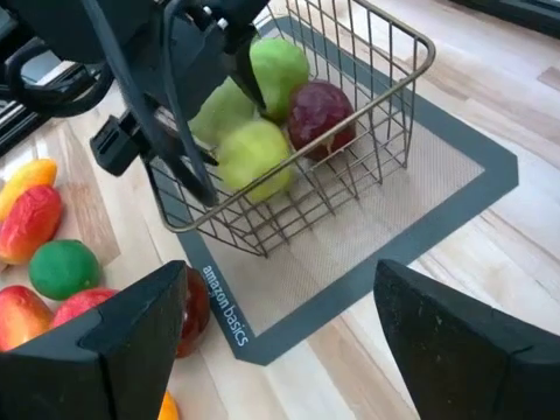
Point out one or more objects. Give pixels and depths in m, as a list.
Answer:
- yellow-green fruit (249, 158): 0.347 m
- maroon apple (319, 111): 0.355 m

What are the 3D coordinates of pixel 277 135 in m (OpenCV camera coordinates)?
(-0.003, -0.069, 0.357)

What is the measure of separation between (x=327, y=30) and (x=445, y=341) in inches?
20.11

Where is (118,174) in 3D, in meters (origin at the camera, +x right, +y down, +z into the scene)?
(-0.124, -0.027, 0.282)

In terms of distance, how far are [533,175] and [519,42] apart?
158 mm

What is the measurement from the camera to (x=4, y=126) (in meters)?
0.71

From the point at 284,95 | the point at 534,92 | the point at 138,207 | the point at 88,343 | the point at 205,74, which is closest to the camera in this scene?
the point at 88,343

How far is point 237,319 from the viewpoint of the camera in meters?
0.34

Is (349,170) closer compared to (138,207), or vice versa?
(349,170)

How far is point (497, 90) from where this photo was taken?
1.227 ft

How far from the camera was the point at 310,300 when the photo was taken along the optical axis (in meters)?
0.33

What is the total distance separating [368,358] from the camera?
0.29 meters

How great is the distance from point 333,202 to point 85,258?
270 mm

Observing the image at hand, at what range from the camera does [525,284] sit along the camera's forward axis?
0.28 meters

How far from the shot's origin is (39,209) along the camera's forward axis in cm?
46.2

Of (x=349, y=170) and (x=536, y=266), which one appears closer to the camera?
(x=536, y=266)

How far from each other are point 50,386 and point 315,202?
344 mm

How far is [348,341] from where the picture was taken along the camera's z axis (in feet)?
0.99
